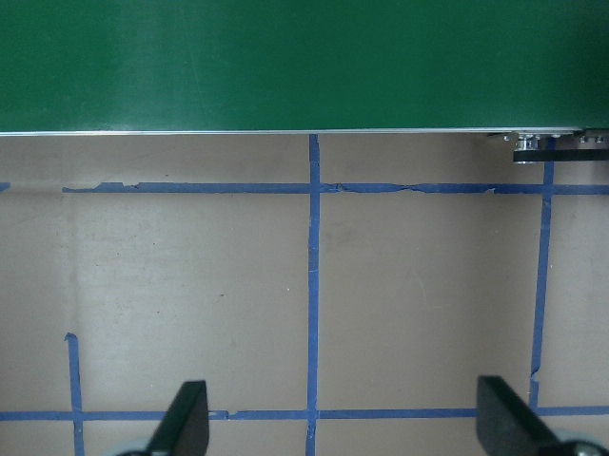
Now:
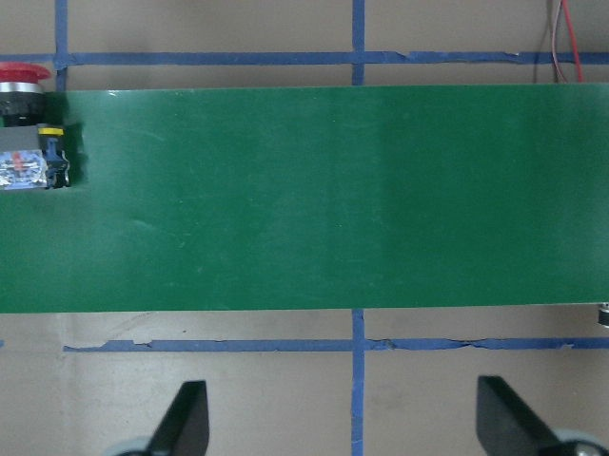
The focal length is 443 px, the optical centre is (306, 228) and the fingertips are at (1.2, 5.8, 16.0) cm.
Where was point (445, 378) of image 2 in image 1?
[387, 217]
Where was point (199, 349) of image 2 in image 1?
[179, 190]
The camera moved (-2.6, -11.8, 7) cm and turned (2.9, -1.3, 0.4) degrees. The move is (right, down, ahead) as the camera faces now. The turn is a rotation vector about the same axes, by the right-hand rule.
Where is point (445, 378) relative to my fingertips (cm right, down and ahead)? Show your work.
In image 1: (387, 217)
Lens distortion: small
With the camera's turn undone = (387, 217) rotated by (-2.9, 1.3, -0.4) degrees = (397, 239)
Parallax in y = 239 - 378 = -139 px
Pixels from centre = 239 - 228 = 11 px
Depth = (focal length × move down - pixels from centre × move ahead) / parallax = (443 × (-11.8) - 11 × 7) / (-139) = (-5227.4 - 77) / (-139) = -5304.4 / (-139) = 38.2 cm
Right of the camera = (x - centre x) × depth / focal length = (445 - 306) × 38.2 / 443 = 12.0 cm
Down from the camera = (y - centre y) × depth / focal length = (378 - 228) × 38.2 / 443 = 12.9 cm
From the fingertips = (right, down, depth) - fingertips = (12.0, 12.9, 38.2) - (1.2, 5.8, 16.0) = (10.8, 7.1, 22.2) cm
Would closing now pinch that exact spot? no
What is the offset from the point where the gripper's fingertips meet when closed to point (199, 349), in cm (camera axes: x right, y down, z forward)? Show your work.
In image 1: (179, 190)
Lens distortion: small
With the camera's turn undone = (179, 190) rotated by (-2.9, 1.3, -0.4) degrees = (190, 214)
Parallax in y = 214 - 349 = -135 px
Pixels from centre = 214 - 228 = -14 px
Depth = (focal length × move down - pixels from centre × move ahead) / parallax = (443 × (-11.8) - (-14) × 7) / (-135) = (-5227.4 - (-98)) / (-135) = -5129.4 / (-135) = 38.0 cm
Right of the camera = (x - centre x) × depth / focal length = (199 - 306) × 38.0 / 443 = -9.2 cm
Down from the camera = (y - centre y) × depth / focal length = (349 - 228) × 38.0 / 443 = 10.4 cm
From the fingertips = (right, down, depth) - fingertips = (-9.2, 10.4, 38.0) - (1.2, 5.8, 16.0) = (-10.4, 4.6, 22.0) cm
Would closing now pinch that exact spot? no
